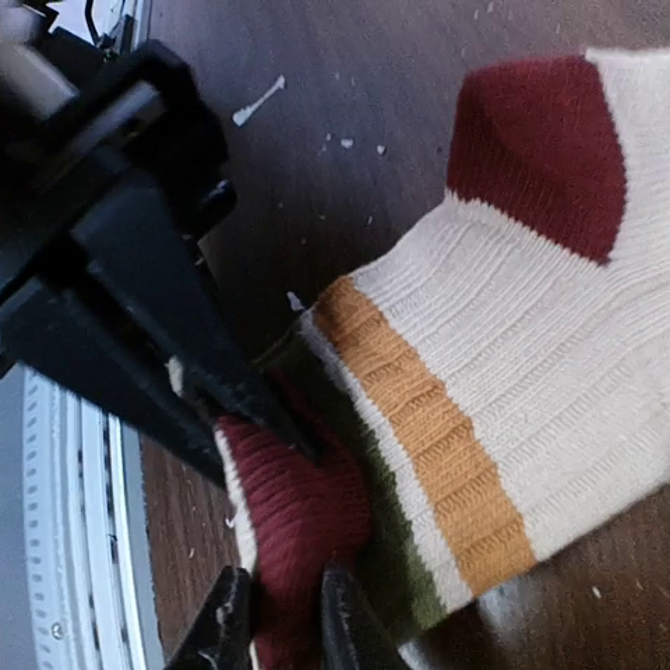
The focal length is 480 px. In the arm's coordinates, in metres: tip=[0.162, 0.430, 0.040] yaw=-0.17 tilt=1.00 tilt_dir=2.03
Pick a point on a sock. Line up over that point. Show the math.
Sock: pixel (512, 373)
Going straight down, the gripper lands at: (283, 587)
Gap right in the picture ≈ 0.045 m
Gap up in the picture ≈ 0.043 m
Picture right, in the arm's axes = (cos(yaw), sin(yaw)) = (cos(-0.17), sin(-0.17)) = (0.986, -0.169)
Picture up, in the arm's axes = (-sin(yaw), cos(yaw)) = (0.169, 0.986)
Move = gap right · picture right + gap up · picture up = 0.045 · (0.986, -0.169) + 0.043 · (0.169, 0.986) = (0.052, 0.035) m
Target = tip + move = (0.162, 0.430) + (0.052, 0.035) = (0.214, 0.465) m
Length of the move = √(0.052² + 0.035²) = 0.063 m
Lined up before the move (within 0.02 m)? 0.063 ≥ 0.02, so no
